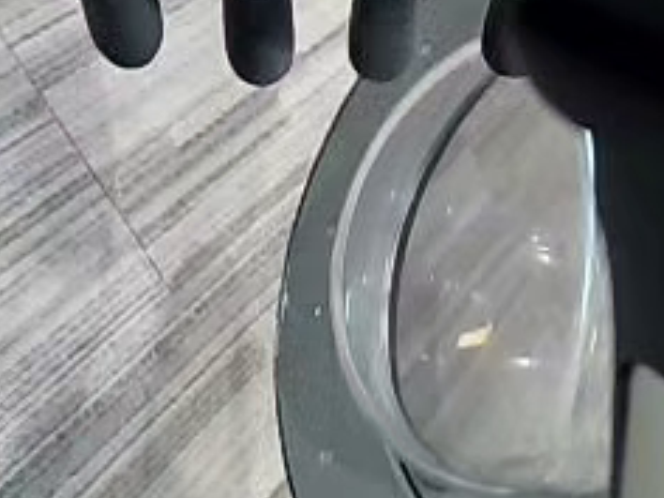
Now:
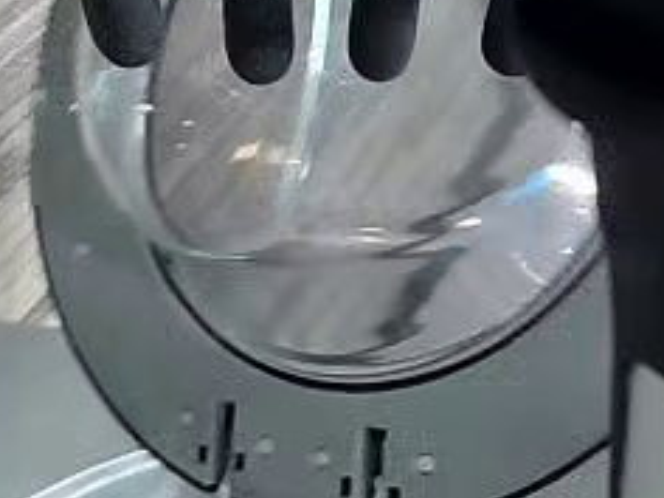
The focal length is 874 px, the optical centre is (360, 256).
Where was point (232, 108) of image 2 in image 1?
[475, 307]
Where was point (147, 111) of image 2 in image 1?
[388, 311]
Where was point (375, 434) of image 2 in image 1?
out of view
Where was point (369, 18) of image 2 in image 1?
on the gripper
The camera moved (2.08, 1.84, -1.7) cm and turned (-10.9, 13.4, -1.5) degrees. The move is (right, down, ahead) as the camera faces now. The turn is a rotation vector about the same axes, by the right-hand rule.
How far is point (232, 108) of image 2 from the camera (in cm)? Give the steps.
In image 1: (475, 307)
Lens distortion: small
Corrected for the turn = (475, 307) rotated by (10.9, -13.4, 1.5) degrees = (270, 140)
Disparity in x = 270 - 232 = 38 px
Pixels from centre = 270 - 360 = -90 px
Depth = (focal length * move right - pixels from centre * move ahead) / disparity = (874 * 2.08 - (-90) * (-1.7)) / 38 = (1817.92 - 153) / 38 = 1664.92 / 38 = 43.8 cm
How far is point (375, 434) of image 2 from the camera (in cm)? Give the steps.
In image 1: out of view, so can't triangulate
Depth ~ 44.2 cm
